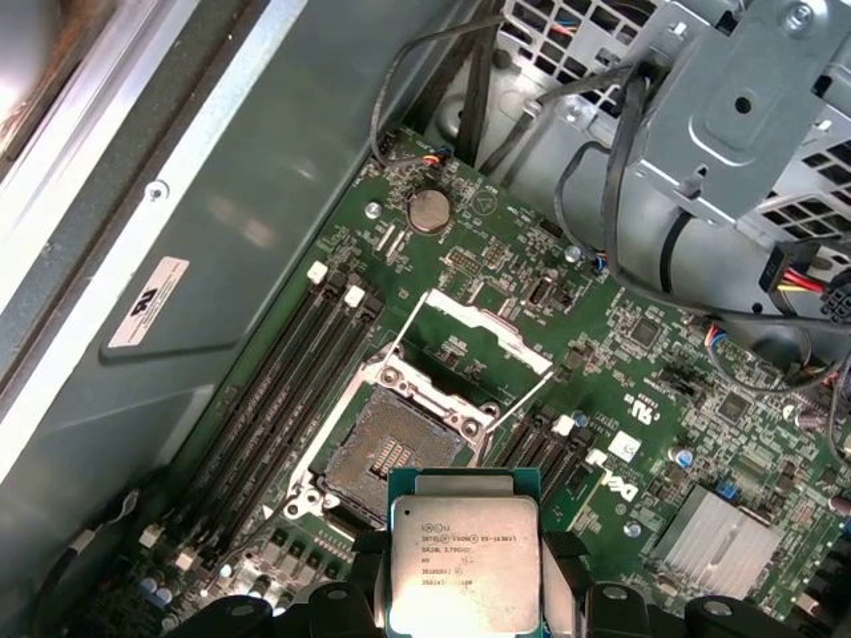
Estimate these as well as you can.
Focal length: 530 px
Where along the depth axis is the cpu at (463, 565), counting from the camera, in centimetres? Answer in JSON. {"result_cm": 14.3}
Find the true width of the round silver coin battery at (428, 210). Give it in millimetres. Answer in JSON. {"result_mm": 21}
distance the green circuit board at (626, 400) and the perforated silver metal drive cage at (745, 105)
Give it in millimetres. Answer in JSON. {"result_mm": 140}
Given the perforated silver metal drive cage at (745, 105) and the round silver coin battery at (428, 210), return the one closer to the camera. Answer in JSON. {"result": "perforated silver metal drive cage"}
